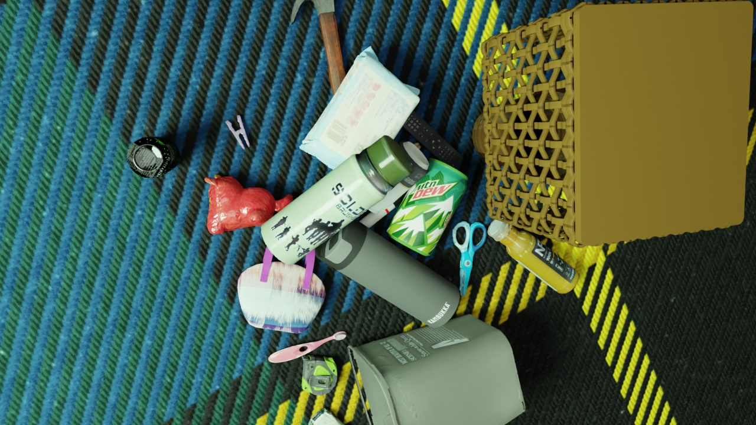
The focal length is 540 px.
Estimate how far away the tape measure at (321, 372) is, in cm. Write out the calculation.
Opposite edges: (319, 355), (319, 395)
Actual size ≈ 6.7 cm
Size in the image = 395 - 355 = 40 px
Distance = focal length · actual size / size in the image = 540 · 6.7 / 40 = 90.5 cm
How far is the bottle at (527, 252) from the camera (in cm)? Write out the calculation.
Opposite edges: (491, 222), (574, 287)
Actual size ≈ 18.7 cm
Size in the image = √((574 - 491)² + (287 - 222)²) = 105 px
Distance = focal length · actual size / size in the image = 540 · 18.7 / 105 = 96.2 cm
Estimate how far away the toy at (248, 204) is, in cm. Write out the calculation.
Opposite edges: (209, 199), (293, 199)
Actual size ≈ 12.7 cm
Size in the image = 293 - 209 = 84 px
Distance = focal length · actual size / size in the image = 540 · 12.7 / 84 = 81.6 cm
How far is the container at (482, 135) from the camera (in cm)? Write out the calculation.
Opposite edges: (497, 97), (565, 160)
Actual size ≈ 14.7 cm
Size in the image = √((565 - 497)² + (160 - 97)²) = 93 px
Distance = focal length · actual size / size in the image = 540 · 14.7 / 93 = 85.4 cm
